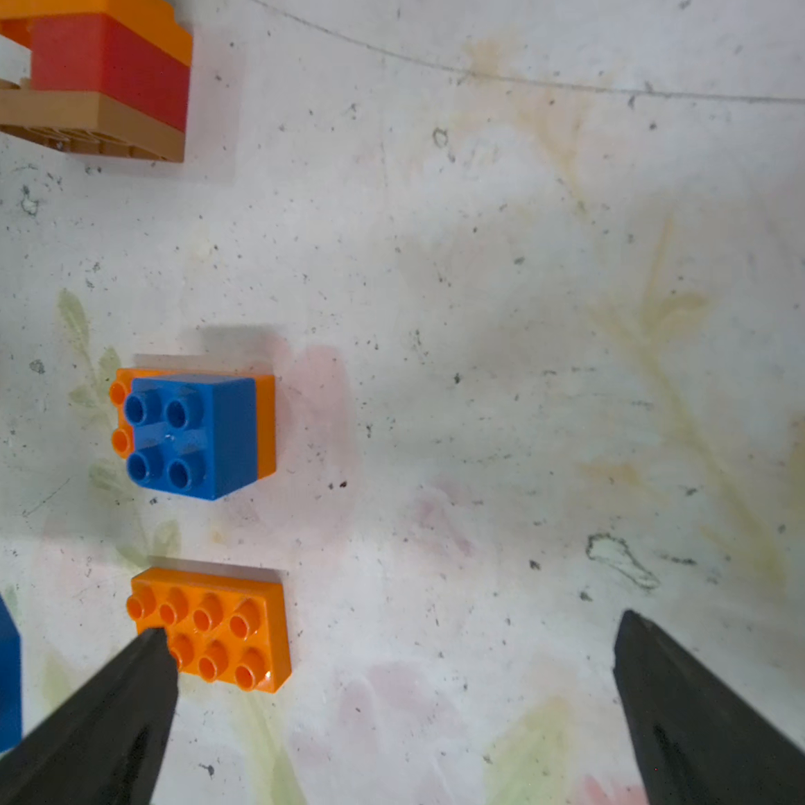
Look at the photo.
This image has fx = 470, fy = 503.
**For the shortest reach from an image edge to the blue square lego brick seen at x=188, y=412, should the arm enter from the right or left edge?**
Left

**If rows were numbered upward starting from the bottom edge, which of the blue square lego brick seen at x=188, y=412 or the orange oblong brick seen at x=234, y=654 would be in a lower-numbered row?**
The orange oblong brick

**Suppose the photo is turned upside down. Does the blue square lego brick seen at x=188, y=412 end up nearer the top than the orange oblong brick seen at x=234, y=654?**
No

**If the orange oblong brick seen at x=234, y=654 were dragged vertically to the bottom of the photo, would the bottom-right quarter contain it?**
No

